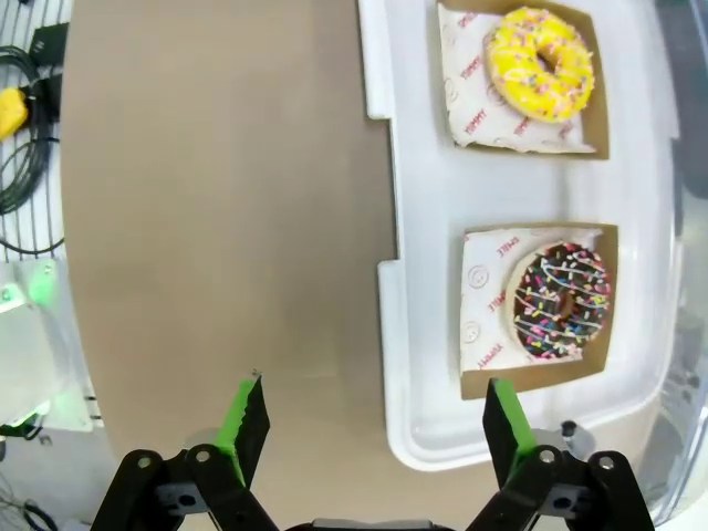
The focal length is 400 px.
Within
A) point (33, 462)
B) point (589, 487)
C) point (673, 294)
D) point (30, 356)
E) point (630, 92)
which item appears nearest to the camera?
point (589, 487)

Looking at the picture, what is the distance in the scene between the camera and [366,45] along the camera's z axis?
0.801 feet

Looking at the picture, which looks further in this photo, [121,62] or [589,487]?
[121,62]

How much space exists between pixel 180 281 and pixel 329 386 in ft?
0.462

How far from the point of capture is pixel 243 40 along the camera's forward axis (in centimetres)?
25.6

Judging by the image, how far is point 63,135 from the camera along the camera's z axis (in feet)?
0.823

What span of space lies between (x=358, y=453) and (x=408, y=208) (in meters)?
0.208

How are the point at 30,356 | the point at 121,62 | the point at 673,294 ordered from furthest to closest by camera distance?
1. the point at 30,356
2. the point at 673,294
3. the point at 121,62

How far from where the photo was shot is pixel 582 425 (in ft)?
1.054

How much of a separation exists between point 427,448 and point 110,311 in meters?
0.283

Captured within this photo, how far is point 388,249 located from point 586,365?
203 millimetres

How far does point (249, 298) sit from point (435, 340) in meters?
0.144

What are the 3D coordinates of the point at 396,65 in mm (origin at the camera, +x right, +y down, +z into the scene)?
(30, -150, 262)

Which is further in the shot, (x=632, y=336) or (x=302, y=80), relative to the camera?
(x=632, y=336)

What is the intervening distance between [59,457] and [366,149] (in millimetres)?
1777

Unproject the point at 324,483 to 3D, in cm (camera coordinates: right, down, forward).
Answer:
(-2.7, 18.7, 32.7)

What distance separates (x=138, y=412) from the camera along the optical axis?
29.6 cm

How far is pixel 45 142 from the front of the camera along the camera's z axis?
368 millimetres

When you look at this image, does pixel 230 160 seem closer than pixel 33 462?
Yes

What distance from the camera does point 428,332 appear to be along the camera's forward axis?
0.300 metres

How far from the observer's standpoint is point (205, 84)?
259 millimetres

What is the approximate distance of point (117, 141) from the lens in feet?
0.847

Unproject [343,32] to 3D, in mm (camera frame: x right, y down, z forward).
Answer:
(-8, -181, 262)
